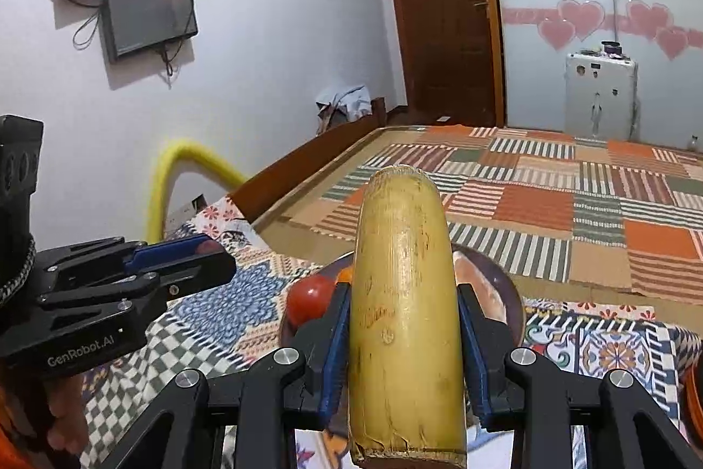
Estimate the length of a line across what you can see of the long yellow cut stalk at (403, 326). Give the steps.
Physical size ≈ 3.2 cm
Edge pixels: (348, 327), (460, 325)
Size in the image = √((460 - 348)² + (327 - 325)²) = 112 px
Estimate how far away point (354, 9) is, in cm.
210.4
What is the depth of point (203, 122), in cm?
123.8
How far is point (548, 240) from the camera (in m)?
0.626
